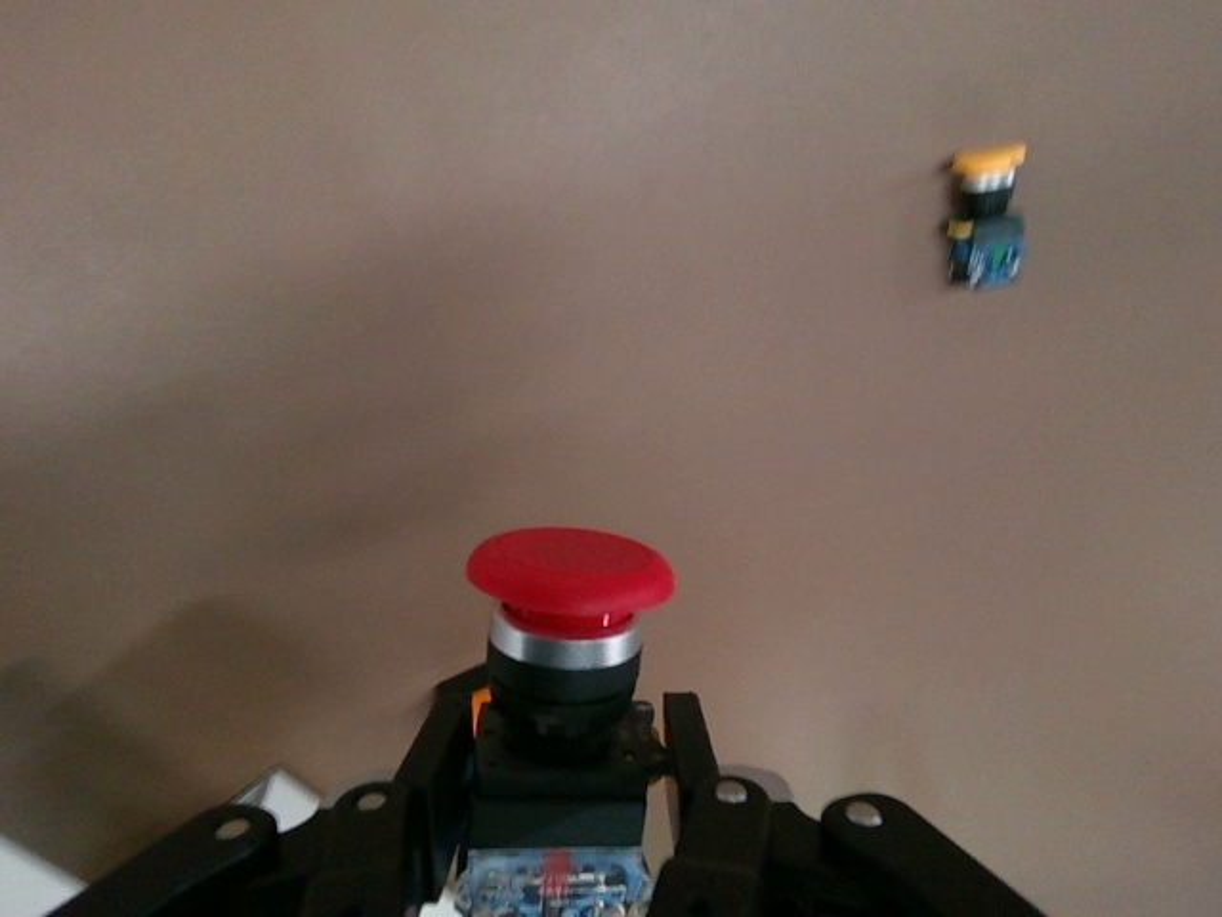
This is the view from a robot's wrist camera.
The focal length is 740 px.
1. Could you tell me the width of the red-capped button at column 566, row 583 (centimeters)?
3.6 cm wide.
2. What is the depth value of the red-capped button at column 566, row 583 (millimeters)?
The camera is 127 mm from the red-capped button at column 566, row 583.
